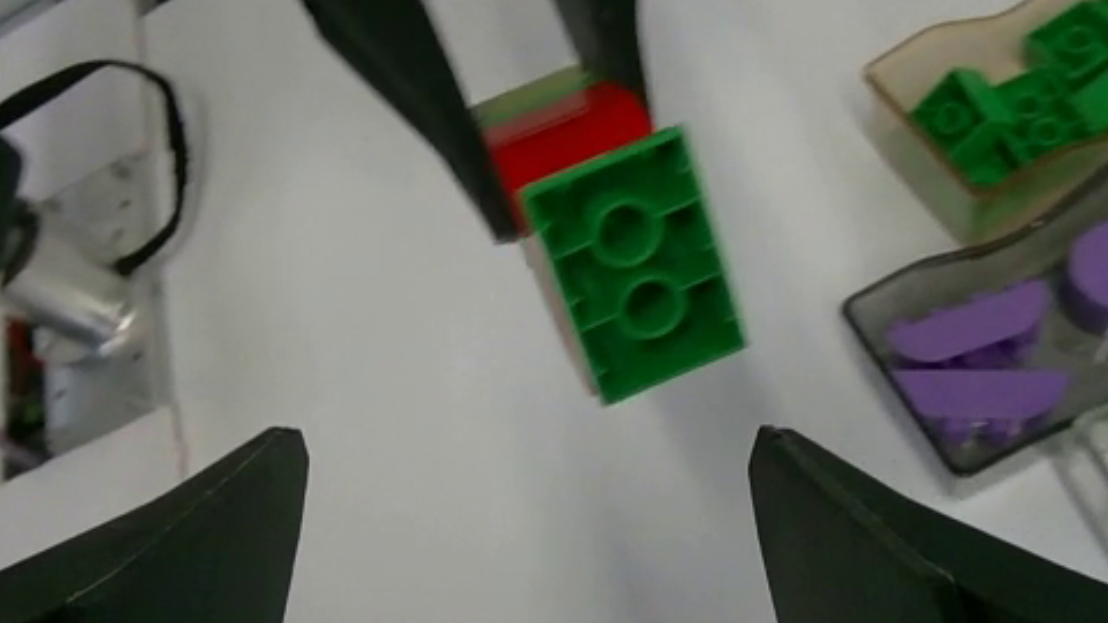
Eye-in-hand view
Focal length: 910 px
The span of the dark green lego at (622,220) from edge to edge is 30 millimetres.
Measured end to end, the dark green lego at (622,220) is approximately 46 millimetres.
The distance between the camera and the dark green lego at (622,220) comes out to 171 millimetres.
